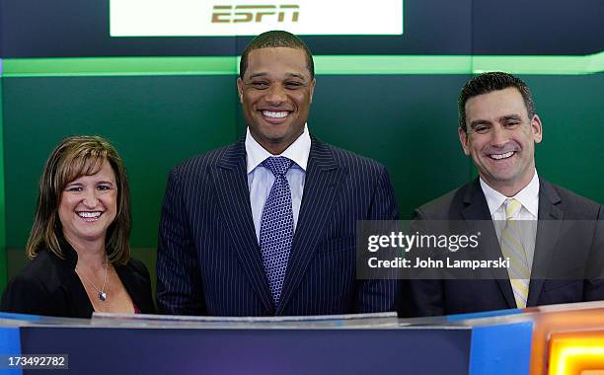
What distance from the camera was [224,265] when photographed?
2168 mm

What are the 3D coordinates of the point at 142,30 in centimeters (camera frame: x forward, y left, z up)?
(332, 73, 73)

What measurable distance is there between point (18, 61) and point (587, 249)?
8.56 ft

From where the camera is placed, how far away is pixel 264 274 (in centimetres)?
215

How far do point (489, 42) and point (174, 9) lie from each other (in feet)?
4.80

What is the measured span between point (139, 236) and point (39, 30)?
1063mm

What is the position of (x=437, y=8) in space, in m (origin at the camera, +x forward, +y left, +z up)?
(3.30, -0.62, 0.82)

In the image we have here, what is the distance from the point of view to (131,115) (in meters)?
3.35

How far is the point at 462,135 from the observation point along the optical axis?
99.3 inches

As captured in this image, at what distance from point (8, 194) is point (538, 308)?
9.72 feet

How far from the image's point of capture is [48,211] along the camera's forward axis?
2309 mm

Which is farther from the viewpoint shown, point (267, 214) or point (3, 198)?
point (3, 198)

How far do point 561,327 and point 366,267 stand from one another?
132 cm

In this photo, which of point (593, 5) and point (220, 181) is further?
point (593, 5)

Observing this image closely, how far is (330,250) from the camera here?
2197mm

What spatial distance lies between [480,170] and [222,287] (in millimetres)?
942

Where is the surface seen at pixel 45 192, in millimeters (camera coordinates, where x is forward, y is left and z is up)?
(2299, 817, -17)

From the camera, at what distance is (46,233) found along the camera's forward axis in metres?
2.27

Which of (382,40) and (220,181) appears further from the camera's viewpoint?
(382,40)

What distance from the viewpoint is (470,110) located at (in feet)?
8.07

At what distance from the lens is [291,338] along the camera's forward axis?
930 millimetres
